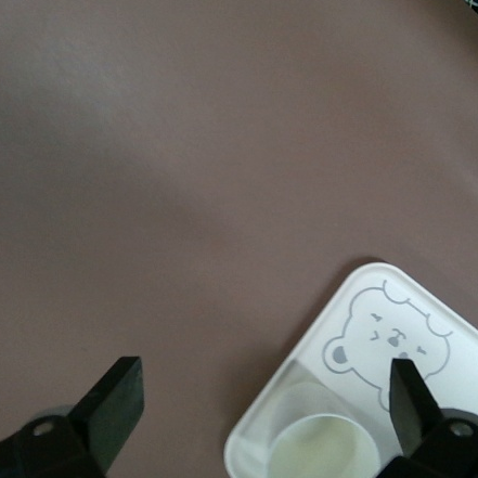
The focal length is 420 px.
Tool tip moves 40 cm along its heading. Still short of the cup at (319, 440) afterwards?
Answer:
no
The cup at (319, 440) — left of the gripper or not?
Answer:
no
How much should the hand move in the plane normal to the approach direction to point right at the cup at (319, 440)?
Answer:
right: 3.2 cm and down: 13.6 cm
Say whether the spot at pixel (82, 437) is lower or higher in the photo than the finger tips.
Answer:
lower
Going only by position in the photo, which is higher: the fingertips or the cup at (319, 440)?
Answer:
the fingertips
